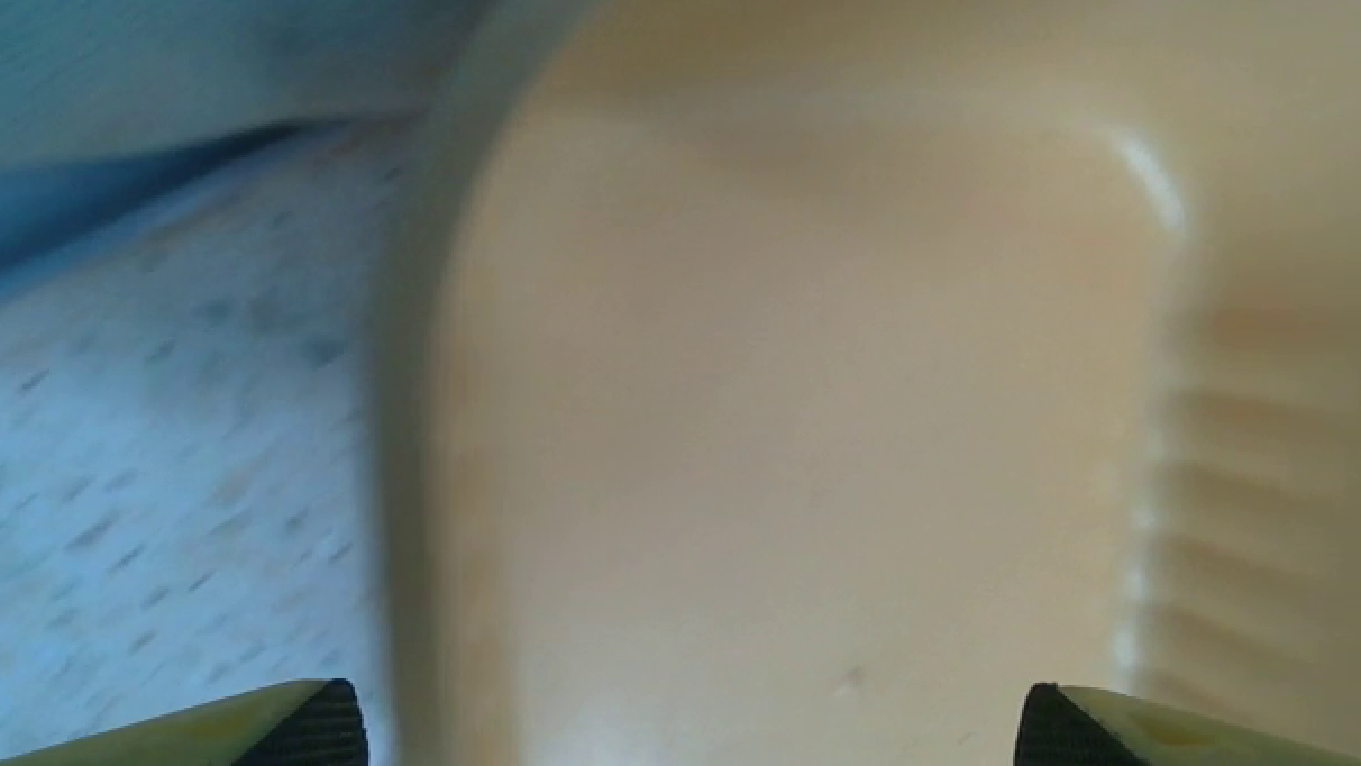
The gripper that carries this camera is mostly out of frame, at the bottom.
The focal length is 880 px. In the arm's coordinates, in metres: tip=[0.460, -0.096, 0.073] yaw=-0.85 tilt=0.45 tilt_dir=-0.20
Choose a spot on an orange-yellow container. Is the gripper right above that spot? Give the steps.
Orange-yellow container: at (890, 297)
Spot straight below the gripper: (566, 544)
Gap right in the picture ≈ 0.058 m
Gap up in the picture ≈ 0.039 m
Picture right, in the arm's axes = (cos(yaw), sin(yaw)) = (cos(-0.85), sin(-0.85)) = (0.660, -0.751)
Picture up, in the arm's axes = (-sin(yaw), cos(yaw)) = (0.751, 0.660)
Move = gap right × picture right + gap up × picture up = 0.058 × (0.660, -0.751) + 0.039 × (0.751, 0.660) = (0.068, -0.018) m
Goal = tip + move = (0.460, -0.096) + (0.068, -0.018) = (0.528, -0.114) m
Distance to move = √(0.068² + (-0.018)²) = 0.070 m
Lined up (within 0.02 m)? 0.070 ≥ 0.02, so no
